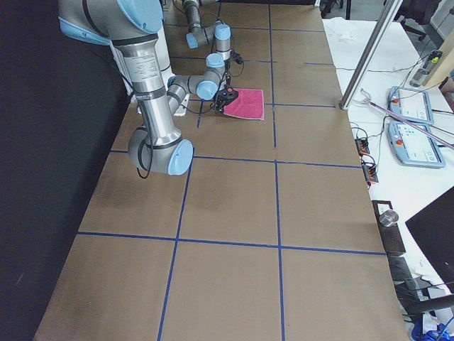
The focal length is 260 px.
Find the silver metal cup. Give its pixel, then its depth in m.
(389, 217), 1.087 m
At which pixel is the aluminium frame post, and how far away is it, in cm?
(391, 11), 101.4 cm
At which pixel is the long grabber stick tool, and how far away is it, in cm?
(369, 99), 161.8 cm
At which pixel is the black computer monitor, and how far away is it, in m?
(433, 226), 0.879 m
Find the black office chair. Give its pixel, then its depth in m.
(416, 14), 3.010 m
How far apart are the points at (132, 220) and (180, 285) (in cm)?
32.8
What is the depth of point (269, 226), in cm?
105.3
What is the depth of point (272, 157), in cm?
125.4
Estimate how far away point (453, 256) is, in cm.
82.9
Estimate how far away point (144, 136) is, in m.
0.884
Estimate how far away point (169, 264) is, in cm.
96.7
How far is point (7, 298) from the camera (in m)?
0.824
